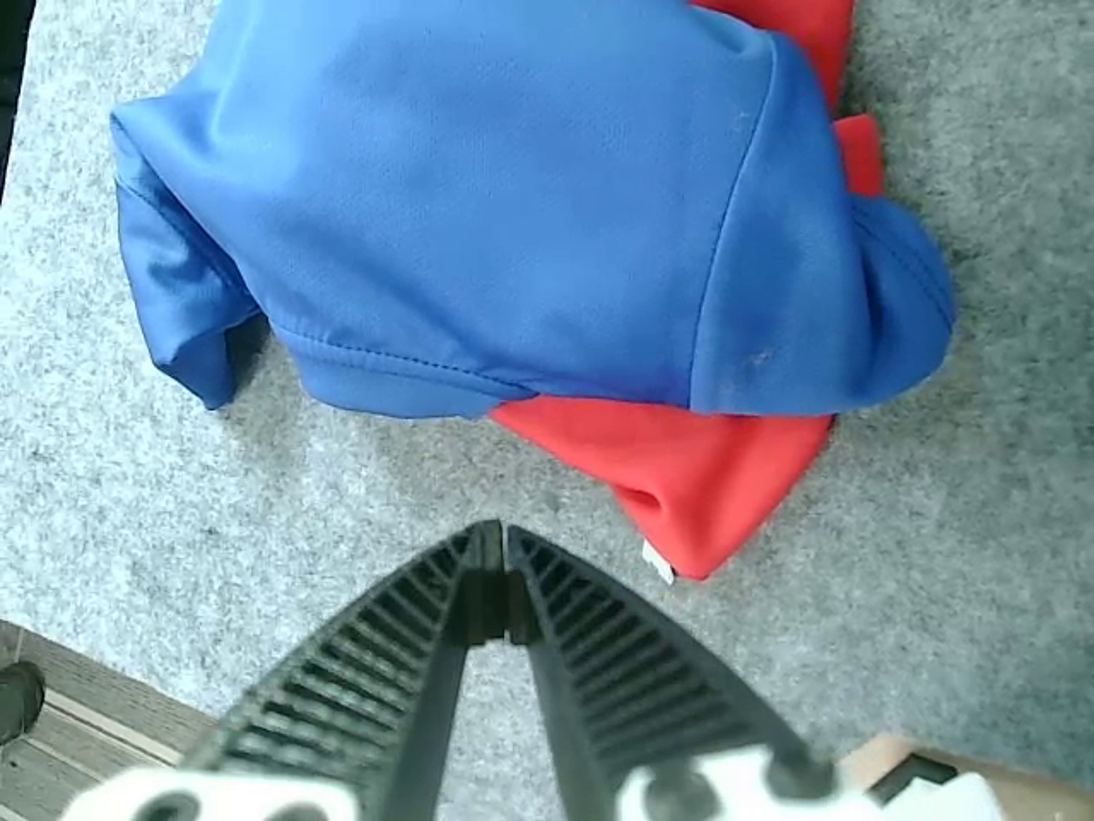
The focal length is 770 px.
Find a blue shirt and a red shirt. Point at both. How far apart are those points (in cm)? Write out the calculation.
Blue shirt: pixel (547, 189), depth ~ 20.1 cm
Red shirt: pixel (718, 479), depth ~ 24.1 cm
Gap in the image plane ~ 9.6 cm
Depth gap = 24.1 - 20.1 = 4.0 cm
Total distance = sqrt(gap in the image plane**2 + depth gap**2) = sqrt(9.6**2 + 4.0**2) = 10.4 cm
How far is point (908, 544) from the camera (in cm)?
24.4
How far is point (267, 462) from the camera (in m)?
0.326
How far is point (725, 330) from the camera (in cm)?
20.9
